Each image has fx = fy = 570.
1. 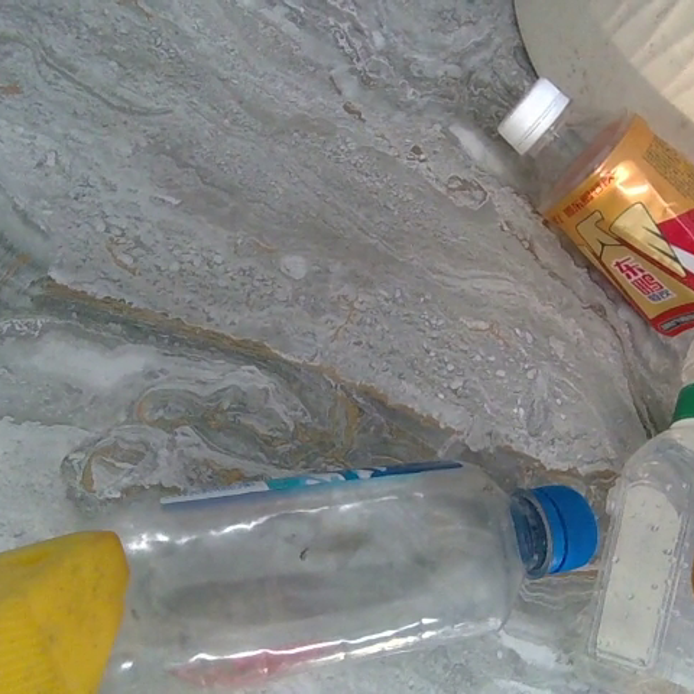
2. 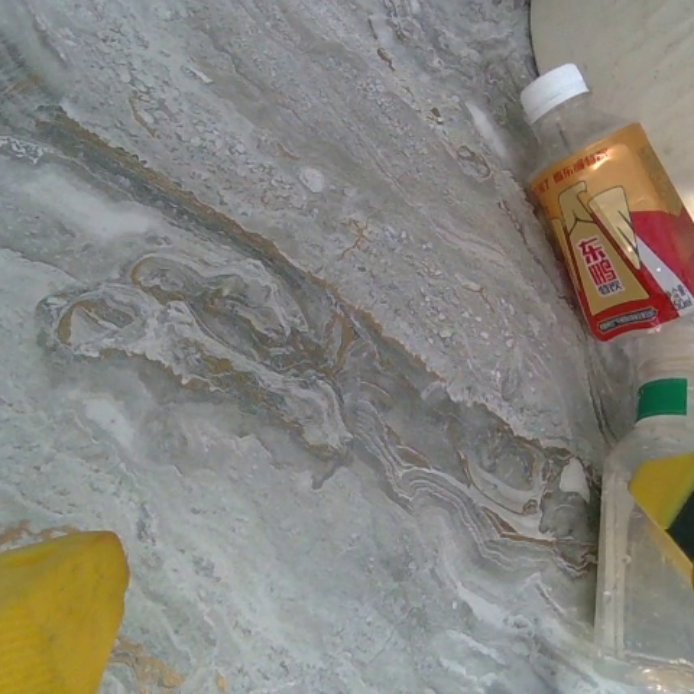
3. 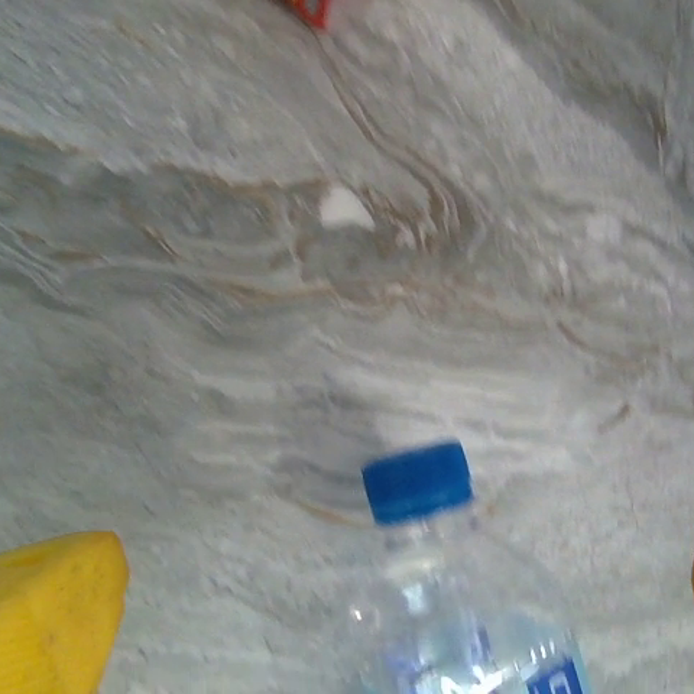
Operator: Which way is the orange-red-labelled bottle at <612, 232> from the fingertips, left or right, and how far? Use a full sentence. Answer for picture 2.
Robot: The left/right gap between the gripper fingers and the orange-red-labelled bottle at <612, 232> measures 95 mm to the right.
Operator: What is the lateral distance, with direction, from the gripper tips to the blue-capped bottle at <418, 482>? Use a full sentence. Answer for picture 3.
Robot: To line the gripper up with the blue-capped bottle at <418, 482>, it needs to move 4 mm to the right.
